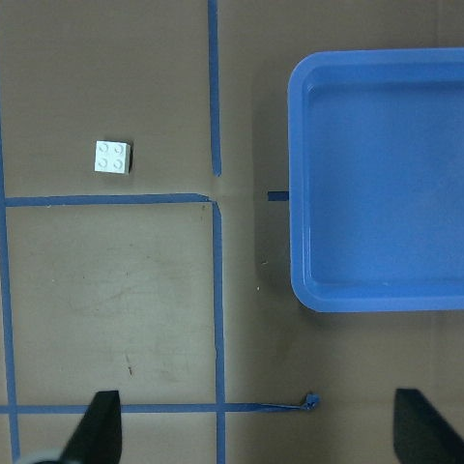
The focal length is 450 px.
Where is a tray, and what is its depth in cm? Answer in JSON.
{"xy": [410, 140], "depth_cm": 48.2}
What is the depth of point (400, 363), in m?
0.504
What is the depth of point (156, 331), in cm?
51.0
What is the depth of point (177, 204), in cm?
49.8
